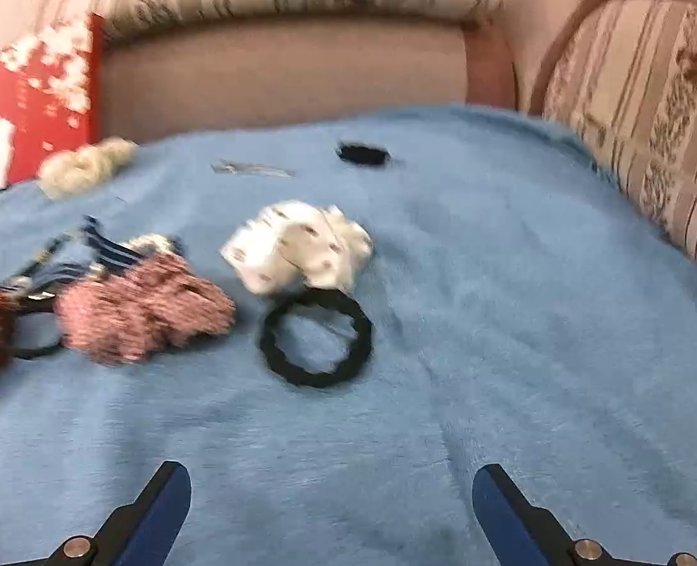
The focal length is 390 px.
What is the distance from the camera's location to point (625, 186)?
41.4 cm

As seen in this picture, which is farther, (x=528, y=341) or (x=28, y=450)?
(x=528, y=341)

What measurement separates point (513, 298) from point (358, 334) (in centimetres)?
10.9

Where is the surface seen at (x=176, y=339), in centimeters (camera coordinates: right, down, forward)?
(-9.2, 2.8, 19.2)

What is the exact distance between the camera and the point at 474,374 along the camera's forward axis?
0.616 feet

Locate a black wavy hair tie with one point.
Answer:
(316, 341)

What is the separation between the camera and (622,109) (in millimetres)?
392

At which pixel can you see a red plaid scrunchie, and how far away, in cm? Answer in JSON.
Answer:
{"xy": [144, 314], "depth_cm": 18.4}

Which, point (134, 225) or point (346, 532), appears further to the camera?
point (134, 225)

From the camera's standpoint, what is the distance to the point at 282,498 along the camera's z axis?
0.450ft

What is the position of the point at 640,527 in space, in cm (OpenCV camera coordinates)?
(14.3, 10.6, 11.9)

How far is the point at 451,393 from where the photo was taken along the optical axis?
0.179 metres

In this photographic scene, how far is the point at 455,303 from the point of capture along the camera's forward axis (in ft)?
0.745

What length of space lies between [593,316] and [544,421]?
101mm

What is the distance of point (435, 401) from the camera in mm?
176

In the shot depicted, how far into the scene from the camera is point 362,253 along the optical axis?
247mm

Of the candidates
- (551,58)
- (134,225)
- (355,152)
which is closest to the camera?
(134,225)

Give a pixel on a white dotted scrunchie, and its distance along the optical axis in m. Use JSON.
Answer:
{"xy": [300, 254], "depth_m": 0.208}

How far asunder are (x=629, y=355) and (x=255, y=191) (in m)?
0.316

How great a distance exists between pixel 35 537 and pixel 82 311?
0.120 metres
